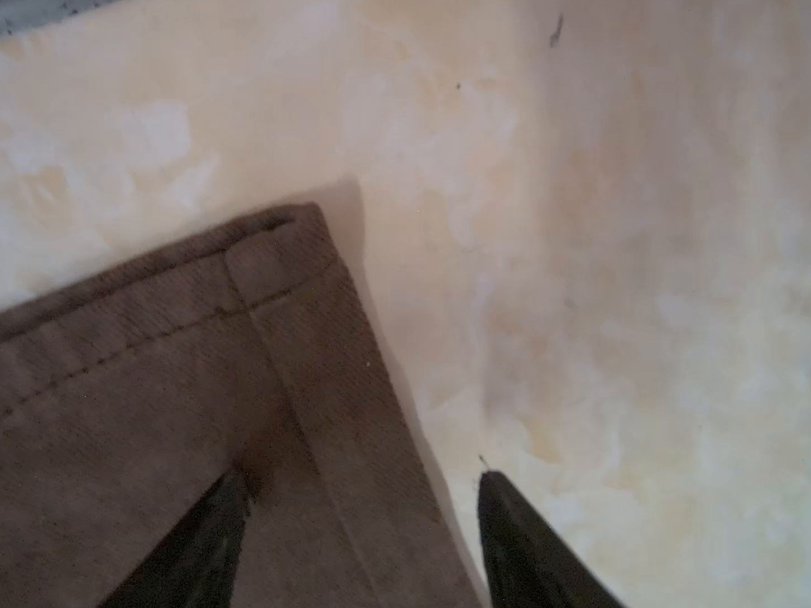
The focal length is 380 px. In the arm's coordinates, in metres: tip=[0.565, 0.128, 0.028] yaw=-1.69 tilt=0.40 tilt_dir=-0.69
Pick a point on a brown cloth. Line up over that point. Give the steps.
Brown cloth: pixel (20, 453)
Where the gripper would land: (352, 470)
Offset right in the picture ≈ -0.079 m
Offset up in the picture ≈ 0.013 m
Picture right, in the arm's axes = (cos(yaw), sin(yaw)) = (cos(-1.69), sin(-1.69)) = (-0.119, -0.993)
Picture up, in the arm's axes = (-sin(yaw), cos(yaw)) = (0.993, -0.119)
Move = offset right × picture right + offset up × picture up = -0.079 × (-0.119, -0.993) + 0.013 × (0.993, -0.119) = (0.022, 0.077) m
Goal = tip + move = (0.565, 0.128) + (0.022, 0.077) = (0.587, 0.205) m
Distance to move = √(0.022² + 0.077²) = 0.080 m
Already lined up (within 0.02 m)? 0.080 ≥ 0.02, so no
